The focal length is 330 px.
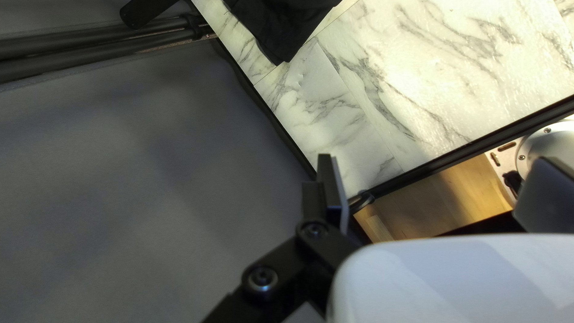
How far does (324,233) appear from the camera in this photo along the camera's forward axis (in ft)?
0.342

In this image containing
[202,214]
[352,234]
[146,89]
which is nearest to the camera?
[202,214]

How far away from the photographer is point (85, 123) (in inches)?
15.76

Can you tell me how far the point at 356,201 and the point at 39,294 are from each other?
53.4 centimetres

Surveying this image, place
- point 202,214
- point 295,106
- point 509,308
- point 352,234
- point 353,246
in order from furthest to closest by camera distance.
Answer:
point 352,234, point 295,106, point 202,214, point 353,246, point 509,308

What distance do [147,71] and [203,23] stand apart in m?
0.193

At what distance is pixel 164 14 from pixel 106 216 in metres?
0.398

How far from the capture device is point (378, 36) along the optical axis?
1.835 feet

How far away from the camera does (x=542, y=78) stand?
506 millimetres

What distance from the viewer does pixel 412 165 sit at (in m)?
0.629

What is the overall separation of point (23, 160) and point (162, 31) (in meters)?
0.333

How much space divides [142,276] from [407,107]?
48.7cm

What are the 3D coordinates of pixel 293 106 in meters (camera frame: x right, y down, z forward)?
(0.014, -0.107, 0.660)

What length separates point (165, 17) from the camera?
59.7 cm

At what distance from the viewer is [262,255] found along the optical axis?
1.631ft

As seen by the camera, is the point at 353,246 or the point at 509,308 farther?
the point at 353,246

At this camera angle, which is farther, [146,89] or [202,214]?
[146,89]

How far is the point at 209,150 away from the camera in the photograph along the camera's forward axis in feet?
1.739

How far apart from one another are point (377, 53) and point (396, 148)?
17.6cm

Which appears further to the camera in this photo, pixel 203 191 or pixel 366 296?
pixel 203 191

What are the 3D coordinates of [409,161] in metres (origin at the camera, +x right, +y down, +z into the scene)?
(0.232, -0.001, 0.628)

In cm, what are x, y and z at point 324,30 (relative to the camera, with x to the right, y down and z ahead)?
(6.4, -22.6, 58.4)

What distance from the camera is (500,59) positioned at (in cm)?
51.5
